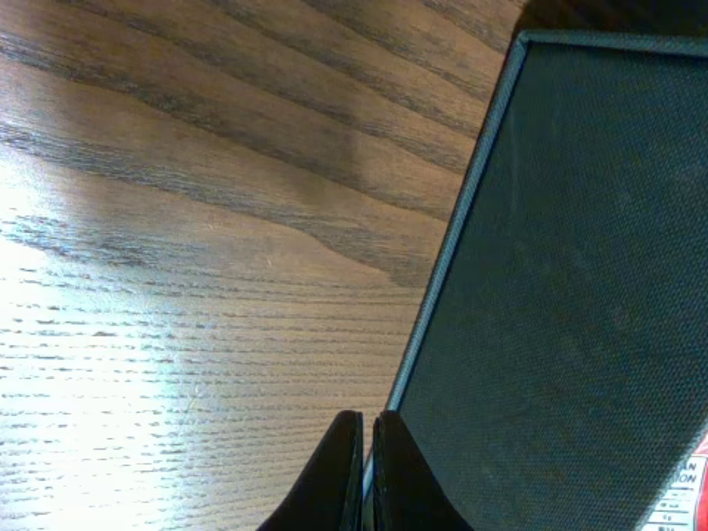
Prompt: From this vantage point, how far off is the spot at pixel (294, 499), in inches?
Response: 2.4

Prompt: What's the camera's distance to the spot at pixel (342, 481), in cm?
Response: 6.5

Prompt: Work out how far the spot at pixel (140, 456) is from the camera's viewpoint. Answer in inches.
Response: 5.4

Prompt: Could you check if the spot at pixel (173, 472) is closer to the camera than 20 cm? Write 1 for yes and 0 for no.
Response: 1

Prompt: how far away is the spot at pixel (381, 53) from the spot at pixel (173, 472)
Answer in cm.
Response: 13.1

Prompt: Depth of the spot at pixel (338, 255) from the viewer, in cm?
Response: 13.3

